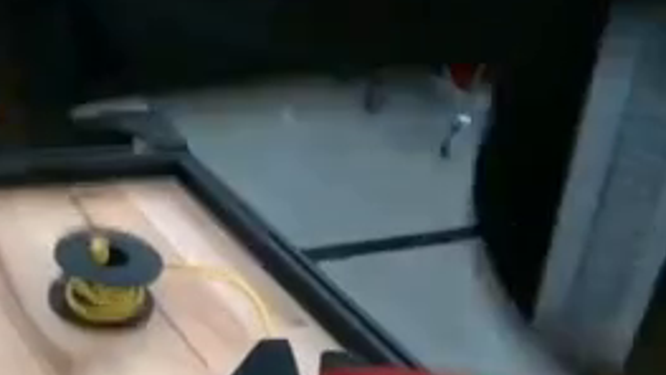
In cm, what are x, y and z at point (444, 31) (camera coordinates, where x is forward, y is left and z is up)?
(9.3, -1.2, 1.7)

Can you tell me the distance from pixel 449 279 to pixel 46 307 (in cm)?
189.6

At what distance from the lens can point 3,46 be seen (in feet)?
0.285

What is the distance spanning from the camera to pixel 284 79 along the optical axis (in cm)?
10.0

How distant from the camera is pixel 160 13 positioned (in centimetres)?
9.7

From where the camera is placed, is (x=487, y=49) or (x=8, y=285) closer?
(x=487, y=49)

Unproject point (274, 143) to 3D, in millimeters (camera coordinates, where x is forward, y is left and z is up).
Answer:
(2844, 208, 150)

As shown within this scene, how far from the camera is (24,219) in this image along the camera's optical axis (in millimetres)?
564

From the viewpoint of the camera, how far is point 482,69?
96 mm

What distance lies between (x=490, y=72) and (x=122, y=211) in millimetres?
546

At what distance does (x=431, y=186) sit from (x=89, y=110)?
276.6cm

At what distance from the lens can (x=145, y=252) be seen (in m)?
0.505

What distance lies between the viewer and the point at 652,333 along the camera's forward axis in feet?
0.281

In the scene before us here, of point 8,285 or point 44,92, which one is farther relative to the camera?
point 8,285

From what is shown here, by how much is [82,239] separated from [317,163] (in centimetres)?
228.9

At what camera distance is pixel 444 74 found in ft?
0.320

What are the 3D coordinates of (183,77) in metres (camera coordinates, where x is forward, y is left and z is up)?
(0.101, 0.019, 0.014)

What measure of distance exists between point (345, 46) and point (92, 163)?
0.573m

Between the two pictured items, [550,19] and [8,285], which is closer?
[550,19]

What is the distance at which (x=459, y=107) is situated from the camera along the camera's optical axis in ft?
10.997

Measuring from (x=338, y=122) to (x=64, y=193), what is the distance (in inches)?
101.80
